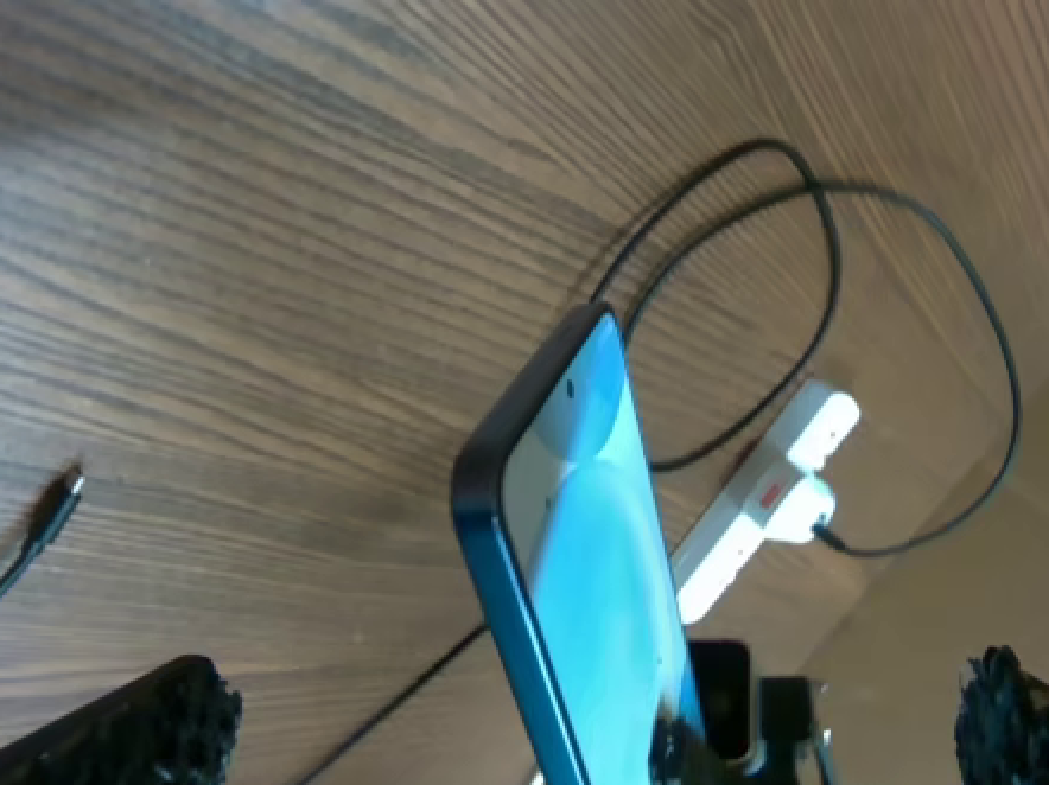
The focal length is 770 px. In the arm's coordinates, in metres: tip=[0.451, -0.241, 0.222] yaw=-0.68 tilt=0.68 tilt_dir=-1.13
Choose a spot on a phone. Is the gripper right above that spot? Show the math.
Phone: at (554, 508)
Spot straight below the gripper: (507, 580)
Gap right in the image ≈ 0.014 m
Gap up in the image ≈ -0.003 m
Image right, in the arm's axes = (cos(yaw), sin(yaw)) = (cos(-0.68), sin(-0.68)) = (0.778, -0.629)
Image up, in the arm's axes = (-sin(yaw), cos(yaw)) = (0.629, 0.778)
Move = gap right * image right + gap up * image up = 0.014 * (0.778, -0.629) + (-0.003) * (0.629, 0.778) = (0.009, -0.011) m
Goal = tip + move = (0.451, -0.241) + (0.009, -0.011) = (0.460, -0.252) m
Distance to move = sqrt(0.009^2 + (-0.011)^2) = 0.014 m
Lined up (within 0.02 m)? 0.014 < 0.02, so yes
